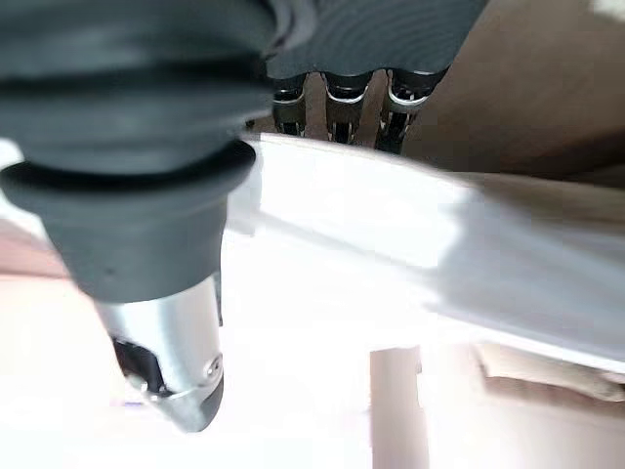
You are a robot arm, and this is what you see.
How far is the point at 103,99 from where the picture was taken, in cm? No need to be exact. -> 10 cm
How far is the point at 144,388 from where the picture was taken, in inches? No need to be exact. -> 7 in
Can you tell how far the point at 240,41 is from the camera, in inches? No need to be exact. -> 4 in
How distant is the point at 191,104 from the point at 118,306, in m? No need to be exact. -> 0.10 m
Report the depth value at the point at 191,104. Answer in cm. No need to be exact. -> 11 cm
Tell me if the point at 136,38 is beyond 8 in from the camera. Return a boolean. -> false
